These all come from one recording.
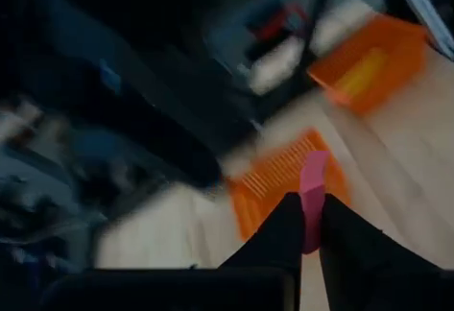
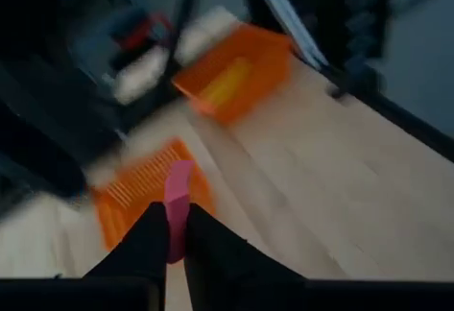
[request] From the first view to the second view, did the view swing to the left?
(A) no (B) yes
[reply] A
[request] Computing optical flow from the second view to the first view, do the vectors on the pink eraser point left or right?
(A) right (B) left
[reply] A
